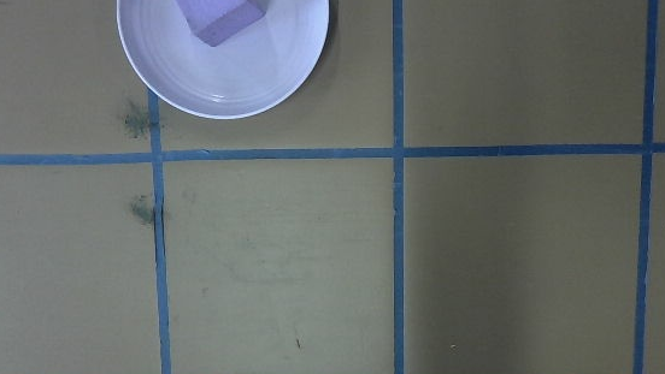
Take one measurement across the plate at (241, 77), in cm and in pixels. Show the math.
Physical size: about 19.8 cm
Edges: (117, 10), (328, 10)
Apparent size = 328 - 117 = 211 px
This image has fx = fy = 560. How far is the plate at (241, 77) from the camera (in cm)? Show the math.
Distance = focal length * physical size / apparent size = 560 * 19.8 / 211 = 52.5 cm
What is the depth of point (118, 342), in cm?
57.8
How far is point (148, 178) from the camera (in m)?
0.561
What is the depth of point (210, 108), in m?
0.533
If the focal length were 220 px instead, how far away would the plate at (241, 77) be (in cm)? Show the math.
Distance = focal length * physical size / apparent size = 220 * 19.8 / 211 = 20.6 cm
